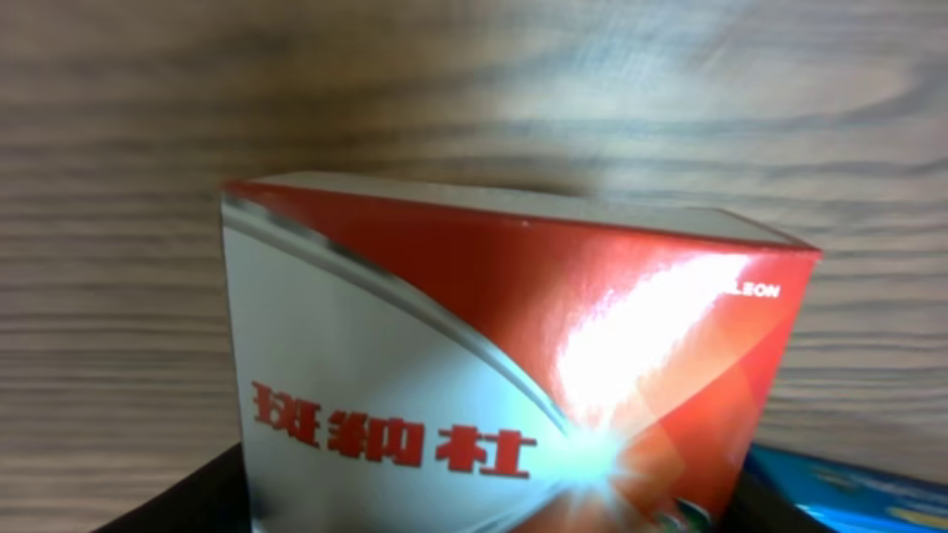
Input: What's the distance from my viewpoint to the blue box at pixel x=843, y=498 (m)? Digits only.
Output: 0.129
